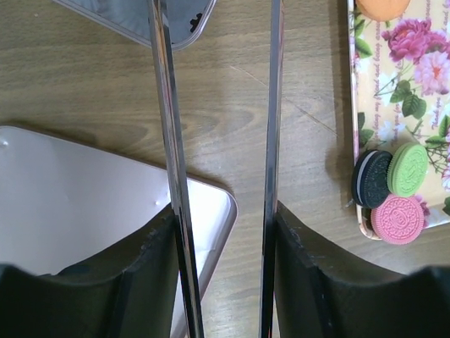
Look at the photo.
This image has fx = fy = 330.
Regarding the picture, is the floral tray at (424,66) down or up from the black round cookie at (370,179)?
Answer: up
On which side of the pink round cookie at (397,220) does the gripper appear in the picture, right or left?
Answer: left
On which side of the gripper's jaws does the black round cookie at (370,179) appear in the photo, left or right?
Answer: right
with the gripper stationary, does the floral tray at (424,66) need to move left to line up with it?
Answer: yes
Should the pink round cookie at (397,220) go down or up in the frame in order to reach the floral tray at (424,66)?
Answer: up
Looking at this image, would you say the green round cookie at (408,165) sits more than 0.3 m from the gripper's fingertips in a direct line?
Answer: no
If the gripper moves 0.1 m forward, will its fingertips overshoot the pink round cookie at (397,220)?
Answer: yes
